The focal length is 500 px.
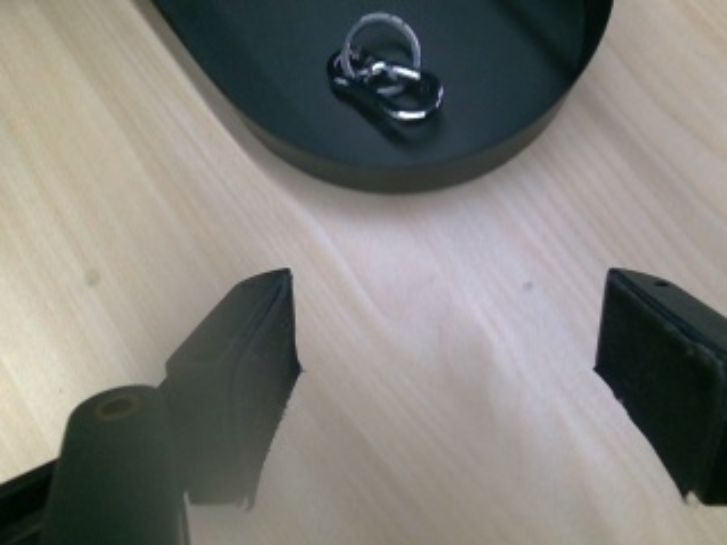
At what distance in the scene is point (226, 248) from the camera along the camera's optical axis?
0.191 metres

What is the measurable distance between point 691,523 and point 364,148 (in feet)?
0.584

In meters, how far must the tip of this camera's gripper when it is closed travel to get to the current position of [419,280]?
0.072

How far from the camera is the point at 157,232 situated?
0.194 metres

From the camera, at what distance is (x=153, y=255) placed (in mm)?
193

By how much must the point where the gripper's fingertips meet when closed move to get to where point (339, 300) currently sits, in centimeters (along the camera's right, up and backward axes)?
(-2.6, -0.4, -7.3)

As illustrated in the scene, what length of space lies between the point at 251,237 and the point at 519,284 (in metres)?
0.102

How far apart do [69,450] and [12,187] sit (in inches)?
7.25

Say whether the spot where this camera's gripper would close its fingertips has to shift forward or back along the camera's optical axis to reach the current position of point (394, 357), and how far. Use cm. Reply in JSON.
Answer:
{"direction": "forward", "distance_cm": 6.7}

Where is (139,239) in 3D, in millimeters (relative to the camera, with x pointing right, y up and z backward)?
(-84, 13, -194)

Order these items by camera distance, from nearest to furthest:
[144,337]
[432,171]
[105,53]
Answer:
[432,171] → [144,337] → [105,53]

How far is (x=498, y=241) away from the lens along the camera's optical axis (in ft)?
0.599

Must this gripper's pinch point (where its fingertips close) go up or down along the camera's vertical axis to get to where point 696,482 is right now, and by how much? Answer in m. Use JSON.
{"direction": "down", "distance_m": 0.025}

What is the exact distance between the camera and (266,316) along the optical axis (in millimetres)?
84

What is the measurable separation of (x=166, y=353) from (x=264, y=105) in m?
0.101

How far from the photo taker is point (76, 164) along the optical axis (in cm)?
20.2

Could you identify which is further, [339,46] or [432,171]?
[339,46]

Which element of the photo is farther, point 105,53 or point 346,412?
point 105,53

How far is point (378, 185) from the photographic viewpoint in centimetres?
17.8

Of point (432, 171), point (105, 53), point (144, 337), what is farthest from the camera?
point (105, 53)

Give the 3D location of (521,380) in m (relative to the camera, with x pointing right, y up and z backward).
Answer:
(0.057, -0.039, -0.173)

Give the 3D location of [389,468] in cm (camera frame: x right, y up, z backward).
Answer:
(0.9, -6.9, -17.2)

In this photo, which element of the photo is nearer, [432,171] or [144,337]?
[432,171]

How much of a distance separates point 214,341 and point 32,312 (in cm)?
15.6

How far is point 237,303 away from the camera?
87 mm

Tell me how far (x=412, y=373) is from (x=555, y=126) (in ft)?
0.365

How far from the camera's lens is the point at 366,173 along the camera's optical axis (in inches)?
6.62
